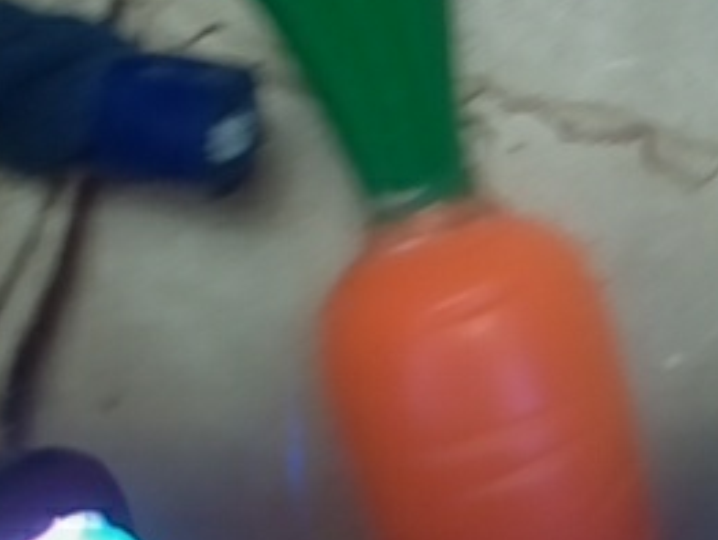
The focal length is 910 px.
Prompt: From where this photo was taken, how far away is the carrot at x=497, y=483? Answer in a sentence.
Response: The distance between the lens and the carrot at x=497, y=483 is 0.08 meters.

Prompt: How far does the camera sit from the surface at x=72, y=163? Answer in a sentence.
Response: The camera's distance to the surface at x=72, y=163 comes out to 0.09 meters.

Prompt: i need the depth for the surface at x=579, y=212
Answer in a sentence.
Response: The surface at x=579, y=212 lies at roughly 0.10 meters from the camera.

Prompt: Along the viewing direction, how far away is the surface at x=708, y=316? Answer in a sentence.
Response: As far as I can tell, the surface at x=708, y=316 is 0.10 meters from the camera.

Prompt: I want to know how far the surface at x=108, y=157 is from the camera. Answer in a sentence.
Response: The camera's distance to the surface at x=108, y=157 comes out to 0.09 meters.

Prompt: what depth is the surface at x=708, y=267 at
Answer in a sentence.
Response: The range from the camera to the surface at x=708, y=267 is 0.10 meters.

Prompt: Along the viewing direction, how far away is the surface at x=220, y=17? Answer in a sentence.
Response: Looking through the camera, the surface at x=220, y=17 is about 0.10 meters away.

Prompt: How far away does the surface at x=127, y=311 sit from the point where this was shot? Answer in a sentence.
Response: Relative to the camera, the surface at x=127, y=311 sits at a depth of 0.11 meters.

